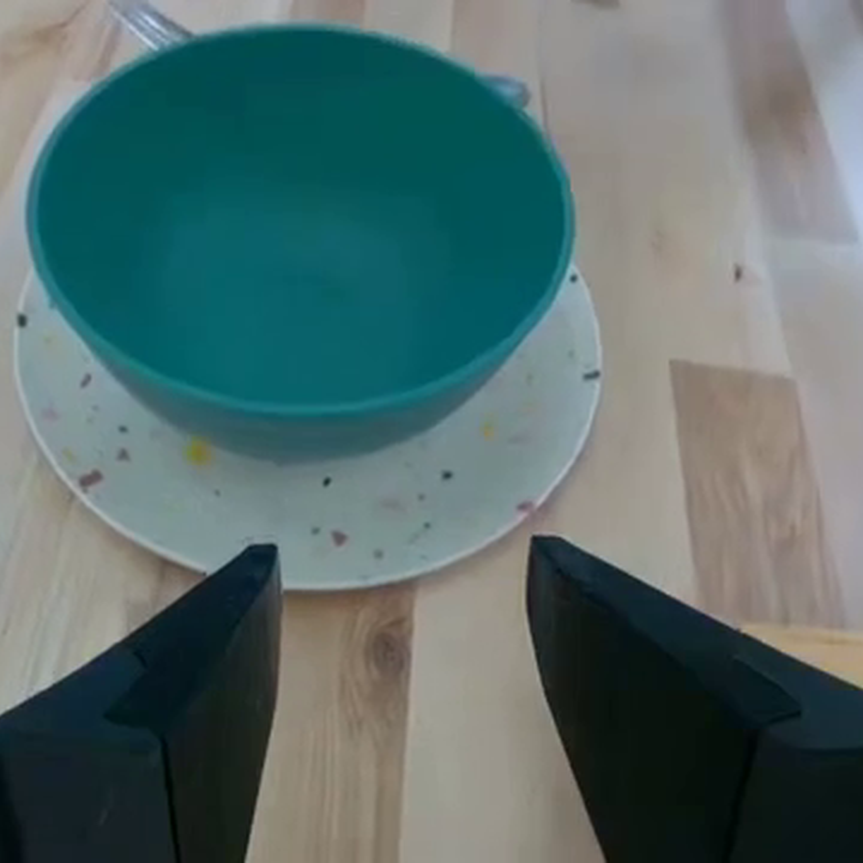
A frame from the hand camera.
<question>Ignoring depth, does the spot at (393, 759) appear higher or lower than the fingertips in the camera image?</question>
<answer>Lower.</answer>
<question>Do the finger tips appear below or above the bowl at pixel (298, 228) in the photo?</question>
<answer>Below.</answer>
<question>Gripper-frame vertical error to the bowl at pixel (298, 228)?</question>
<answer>1.2 inches up.</answer>
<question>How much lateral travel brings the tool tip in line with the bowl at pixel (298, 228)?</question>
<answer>0.9 inches to the left.</answer>
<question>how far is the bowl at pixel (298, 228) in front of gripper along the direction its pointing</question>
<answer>About 7.6 inches.</answer>
